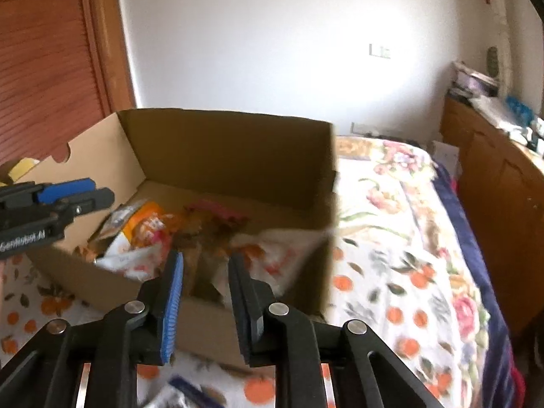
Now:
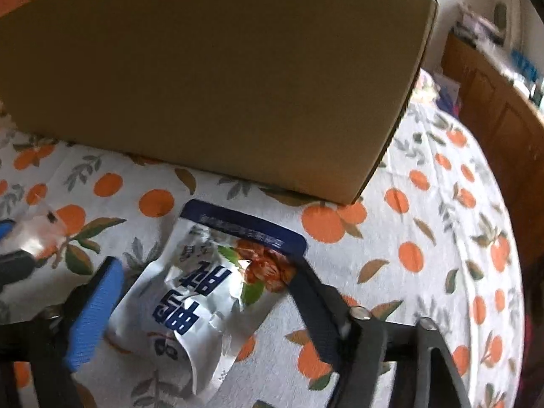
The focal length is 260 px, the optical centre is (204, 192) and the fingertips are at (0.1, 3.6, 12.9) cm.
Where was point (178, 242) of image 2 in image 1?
[164, 398]
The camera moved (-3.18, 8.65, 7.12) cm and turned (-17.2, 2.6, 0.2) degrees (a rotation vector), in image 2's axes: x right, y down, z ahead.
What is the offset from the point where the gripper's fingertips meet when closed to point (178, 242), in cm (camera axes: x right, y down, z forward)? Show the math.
Same point in image 1: (164, 398)
Lens distortion: too large to triangulate
Depth by eye ≈ 12.6 cm
Right of the camera = (x - centre x) * depth / focal length = (178 - 204) * 12.6 / 260 = -1.3 cm
Down from the camera = (y - centre y) * depth / focal length = (242 - 192) * 12.6 / 260 = 2.4 cm
From the fingertips = (right, down, depth) - fingertips = (-1.3, 2.4, 12.6) - (0.1, 3.6, 12.9) = (-1.4, -1.2, -0.3) cm
Is that point where the fingertips would close? maybe
